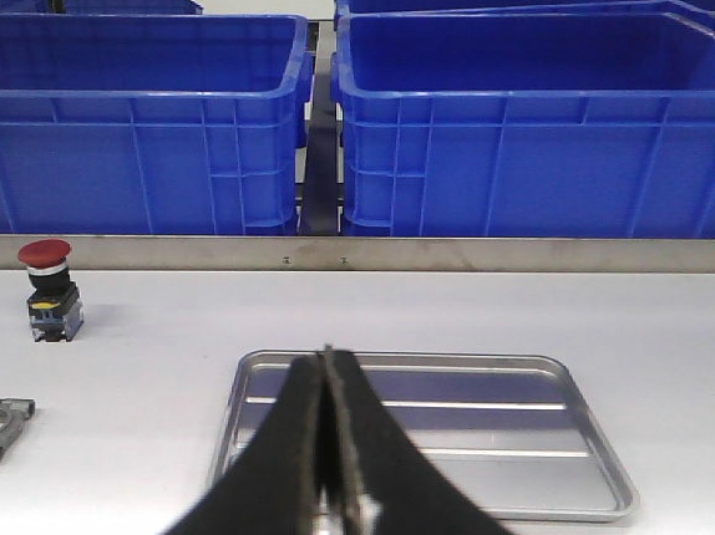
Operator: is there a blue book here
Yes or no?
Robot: No.
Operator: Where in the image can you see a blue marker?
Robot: Not in the image.
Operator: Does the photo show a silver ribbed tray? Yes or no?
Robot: Yes.
